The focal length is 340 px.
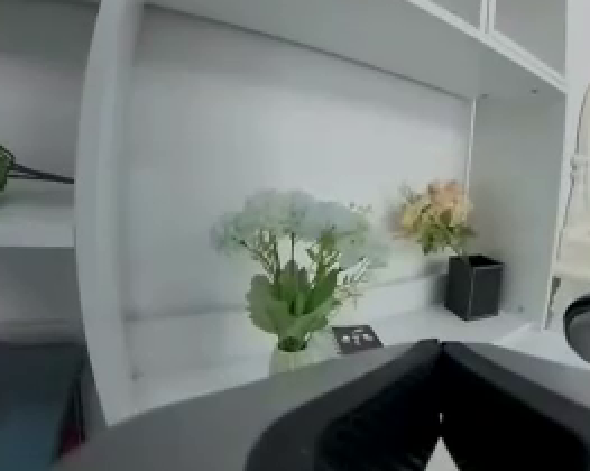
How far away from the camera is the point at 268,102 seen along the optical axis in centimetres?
52.5

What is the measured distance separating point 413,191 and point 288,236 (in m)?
0.43

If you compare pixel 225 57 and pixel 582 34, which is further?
pixel 582 34

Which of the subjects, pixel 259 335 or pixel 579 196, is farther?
pixel 579 196

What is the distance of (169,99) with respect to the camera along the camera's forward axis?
47.5 cm

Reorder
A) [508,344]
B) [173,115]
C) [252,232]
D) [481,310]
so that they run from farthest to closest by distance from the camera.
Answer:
1. [481,310]
2. [508,344]
3. [173,115]
4. [252,232]

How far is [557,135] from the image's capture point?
1.628ft

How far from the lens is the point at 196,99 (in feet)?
1.60

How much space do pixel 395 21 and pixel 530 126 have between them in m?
0.41

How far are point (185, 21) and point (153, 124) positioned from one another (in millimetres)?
150

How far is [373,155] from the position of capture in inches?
24.36

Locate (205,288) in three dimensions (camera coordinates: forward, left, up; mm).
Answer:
(554, 137, -80)

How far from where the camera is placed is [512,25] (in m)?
0.54

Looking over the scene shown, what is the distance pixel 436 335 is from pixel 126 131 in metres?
0.59

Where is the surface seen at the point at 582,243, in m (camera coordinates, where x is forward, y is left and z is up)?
(0.949, -1.029, -0.072)

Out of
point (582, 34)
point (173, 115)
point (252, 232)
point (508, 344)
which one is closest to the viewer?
point (252, 232)

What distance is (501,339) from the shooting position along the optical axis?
549 millimetres

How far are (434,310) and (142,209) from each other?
57.2 centimetres

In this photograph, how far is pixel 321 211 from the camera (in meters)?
0.31

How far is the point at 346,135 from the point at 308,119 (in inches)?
3.06

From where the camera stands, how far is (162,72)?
0.46 meters

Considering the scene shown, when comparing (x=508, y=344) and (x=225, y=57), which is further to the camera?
(x=508, y=344)

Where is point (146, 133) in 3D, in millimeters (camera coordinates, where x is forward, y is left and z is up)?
(476, 209, 131)
